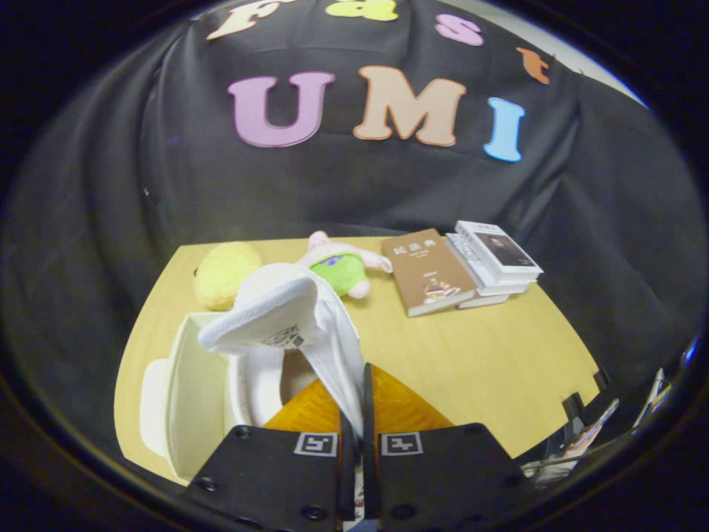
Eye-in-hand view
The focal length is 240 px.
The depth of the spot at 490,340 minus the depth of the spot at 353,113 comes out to -13.0 cm.
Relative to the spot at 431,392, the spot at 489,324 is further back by 14.8 cm.
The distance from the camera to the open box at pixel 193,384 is 23.6 cm.
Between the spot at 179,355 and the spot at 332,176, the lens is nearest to the spot at 179,355.
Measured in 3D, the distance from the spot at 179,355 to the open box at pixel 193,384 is 5.4 cm.
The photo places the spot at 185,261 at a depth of 63.1 cm.
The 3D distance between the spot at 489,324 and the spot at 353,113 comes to 78.7 cm.
